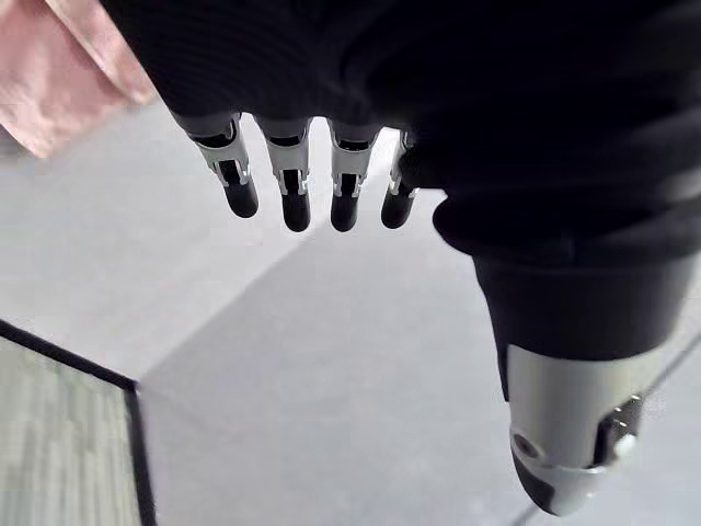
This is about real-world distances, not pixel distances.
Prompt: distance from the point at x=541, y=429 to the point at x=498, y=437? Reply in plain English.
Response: Taking depth into account, the point at x=541, y=429 and the point at x=498, y=437 are 735 mm apart.

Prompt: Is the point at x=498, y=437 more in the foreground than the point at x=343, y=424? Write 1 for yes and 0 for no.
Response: 1

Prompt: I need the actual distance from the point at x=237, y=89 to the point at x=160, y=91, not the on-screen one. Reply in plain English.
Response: The 3D distance between the point at x=237, y=89 and the point at x=160, y=91 comes to 24 mm.

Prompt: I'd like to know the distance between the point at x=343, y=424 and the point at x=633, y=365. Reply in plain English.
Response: The point at x=633, y=365 lies at a distance from the point at x=343, y=424 of about 865 mm.

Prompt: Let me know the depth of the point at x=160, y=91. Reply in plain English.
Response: The distance between the lens and the point at x=160, y=91 is 86 mm.

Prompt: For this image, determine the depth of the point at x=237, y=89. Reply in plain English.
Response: Measured from the camera, the point at x=237, y=89 is 80 mm away.

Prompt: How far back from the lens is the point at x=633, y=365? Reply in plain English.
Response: From the look of it, the point at x=633, y=365 is 67 mm from the camera.

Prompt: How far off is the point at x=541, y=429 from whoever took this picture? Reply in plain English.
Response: Measured from the camera, the point at x=541, y=429 is 86 mm away.

